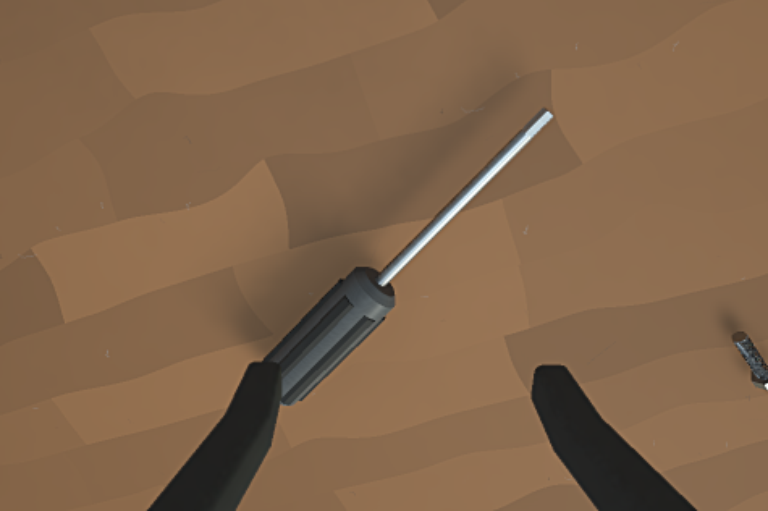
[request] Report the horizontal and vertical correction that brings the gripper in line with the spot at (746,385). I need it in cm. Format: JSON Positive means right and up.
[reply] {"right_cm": 15.1, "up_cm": -5.8}
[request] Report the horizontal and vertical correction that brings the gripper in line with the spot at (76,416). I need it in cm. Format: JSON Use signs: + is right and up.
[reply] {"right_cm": -14.0, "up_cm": -7.9}
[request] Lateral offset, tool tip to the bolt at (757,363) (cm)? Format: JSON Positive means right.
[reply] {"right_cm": 14.7}
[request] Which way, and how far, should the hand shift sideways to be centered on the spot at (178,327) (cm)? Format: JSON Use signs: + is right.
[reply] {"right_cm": -8.9}
